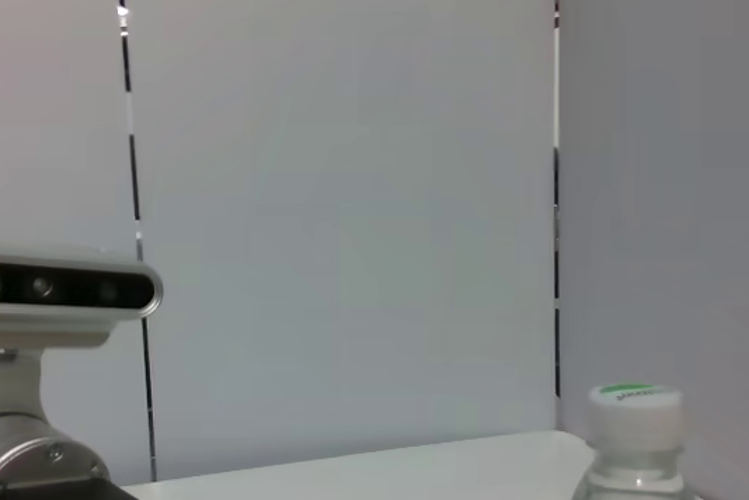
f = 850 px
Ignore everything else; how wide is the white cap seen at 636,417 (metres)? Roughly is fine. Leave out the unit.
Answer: 0.03
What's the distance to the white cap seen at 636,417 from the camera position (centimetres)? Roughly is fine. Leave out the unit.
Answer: 29
